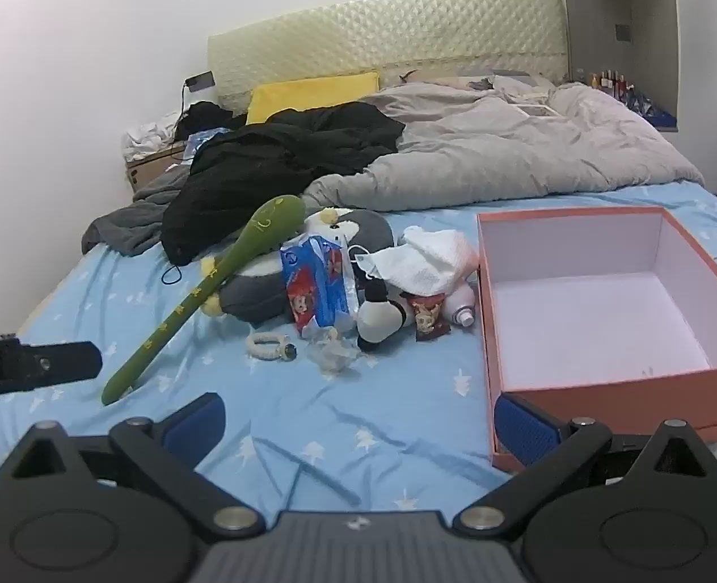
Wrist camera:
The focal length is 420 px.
How far from the camera would you say point x=205, y=81 is, in millimetres? Digits only.
=> 1992
What's the distance from my viewpoint to point x=384, y=354, in millimetres? Digits only.
=> 541
Point x=261, y=456 farther than point x=693, y=454 by, in millimetres? Digits only.
=> 364
Between point x=328, y=2 and point x=293, y=311, what's closest to the camera?
=> point x=293, y=311
how far away is point x=654, y=54 from the camera in this shot
Use millimetres. Digits only.
=> 1397
Any idea how far point x=205, y=81 is from point x=261, y=456, in millimetres? Digits only.
=> 2177
